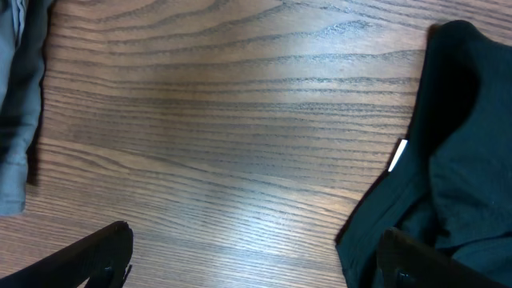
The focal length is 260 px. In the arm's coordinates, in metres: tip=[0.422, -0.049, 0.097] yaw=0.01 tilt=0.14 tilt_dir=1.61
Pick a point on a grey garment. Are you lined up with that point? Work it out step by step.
Grey garment: at (18, 36)
Going straight down, the gripper lands at: (256, 147)
Error right in the image ~ -0.125 m
Error up in the image ~ 0.072 m
Image right, in the arm's axes = (cos(yaw), sin(yaw)) = (cos(0.01), sin(0.01)) = (1.000, 0.010)
Image up, in the arm's axes = (-sin(yaw), cos(yaw)) = (-0.010, 1.000)
Move = error right * image right + error up * image up = -0.125 * (1.000, 0.010) + 0.072 * (-0.010, 1.000) = (-0.126, 0.071) m
Goal = tip + move = (0.422, -0.049) + (-0.126, 0.071) = (0.296, 0.022) m
Distance to move = sqrt((-0.126)**2 + 0.071**2) = 0.145 m
Lined up (within 0.02 m)? 0.145 >= 0.02, so no
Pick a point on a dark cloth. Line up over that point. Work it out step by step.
Dark cloth: at (442, 198)
Going straight down, the gripper lands at: (256, 147)
Error right in the image ~ 0.144 m
Error up in the image ~ -0.038 m
Image right, in the arm's axes = (cos(yaw), sin(yaw)) = (cos(0.01), sin(0.01)) = (1.000, 0.010)
Image up, in the arm's axes = (-sin(yaw), cos(yaw)) = (-0.010, 1.000)
Move = error right * image right + error up * image up = 0.144 * (1.000, 0.010) + (-0.038) * (-0.010, 1.000) = (0.144, -0.037) m
Goal = tip + move = (0.422, -0.049) + (0.144, -0.037) = (0.566, -0.086) m
Distance to move = sqrt(0.144**2 + (-0.037)**2) = 0.149 m
Lined up before the move (within 0.02 m)? 0.149 >= 0.02, so no
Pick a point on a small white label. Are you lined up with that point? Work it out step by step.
Small white label: at (402, 144)
Going straight down, the gripper lands at: (256, 147)
Error right in the image ~ 0.108 m
Error up in the image ~ 0.004 m
Image right, in the arm's axes = (cos(yaw), sin(yaw)) = (cos(0.01), sin(0.01)) = (1.000, 0.010)
Image up, in the arm's axes = (-sin(yaw), cos(yaw)) = (-0.010, 1.000)
Move = error right * image right + error up * image up = 0.108 * (1.000, 0.010) + 0.004 * (-0.010, 1.000) = (0.108, 0.005) m
Goal = tip + move = (0.422, -0.049) + (0.108, 0.005) = (0.530, -0.044) m
Distance to move = sqrt(0.108**2 + 0.005**2) = 0.108 m
Lined up (within 0.02 m)? 0.108 >= 0.02, so no
